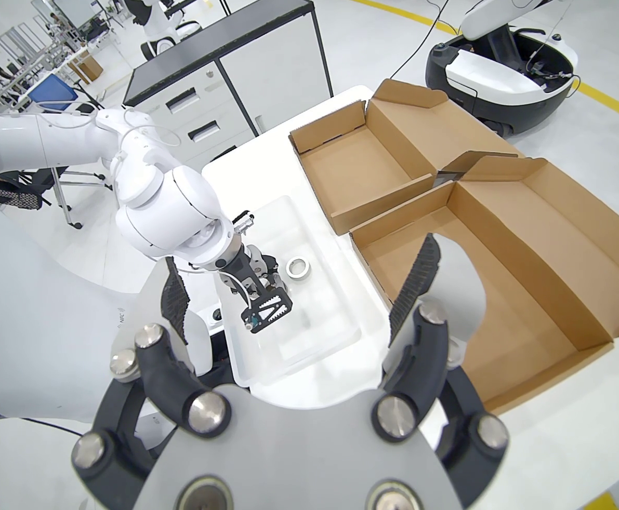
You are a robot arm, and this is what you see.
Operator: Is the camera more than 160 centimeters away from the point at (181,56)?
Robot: No.
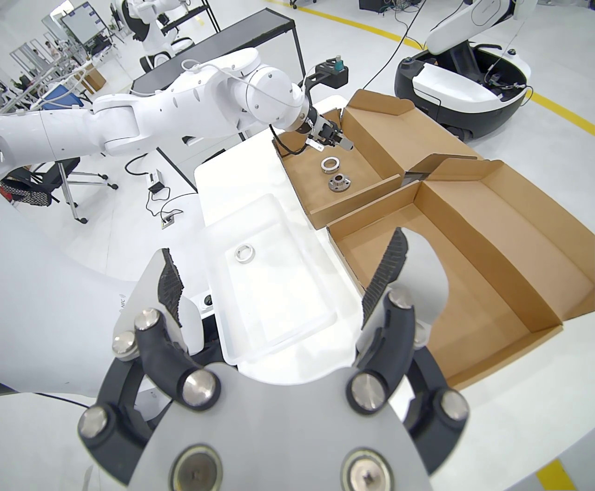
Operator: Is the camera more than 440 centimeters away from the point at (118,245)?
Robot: No.
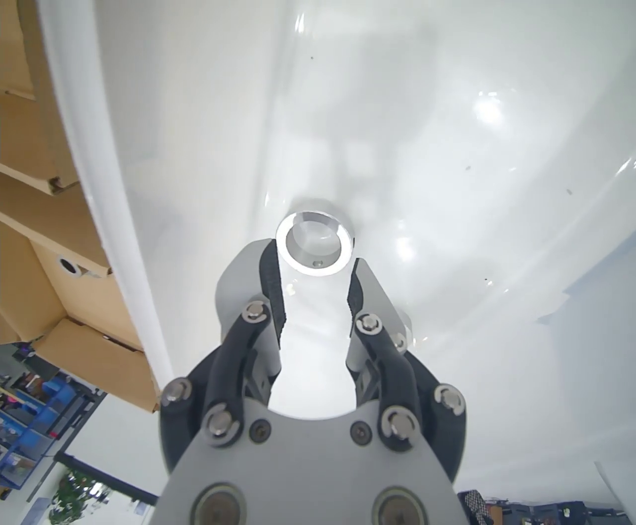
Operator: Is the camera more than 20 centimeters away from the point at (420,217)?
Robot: No.
